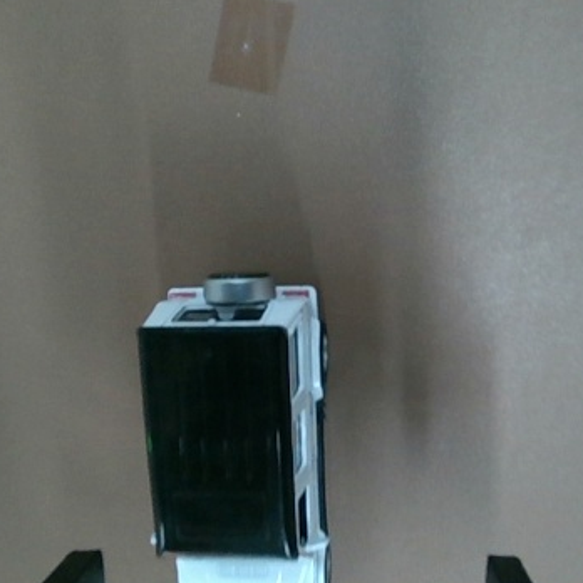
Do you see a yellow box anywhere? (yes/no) no
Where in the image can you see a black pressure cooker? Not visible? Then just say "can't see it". can't see it
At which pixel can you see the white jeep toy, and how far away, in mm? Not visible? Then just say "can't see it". (235, 466), 189mm
